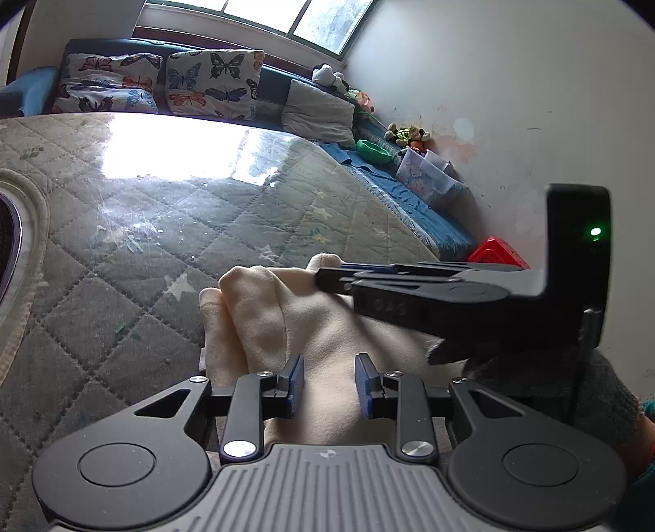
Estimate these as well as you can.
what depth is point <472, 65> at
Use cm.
Depth: 166.0 cm.
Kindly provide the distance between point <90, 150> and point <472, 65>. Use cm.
It's about 249.3 cm.
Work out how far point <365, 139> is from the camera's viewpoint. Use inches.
The depth is 89.5 in.
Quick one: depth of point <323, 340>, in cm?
Maybe 17.5 cm.
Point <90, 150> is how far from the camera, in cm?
Close to 24.6 cm.
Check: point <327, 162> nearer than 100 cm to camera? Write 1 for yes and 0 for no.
1
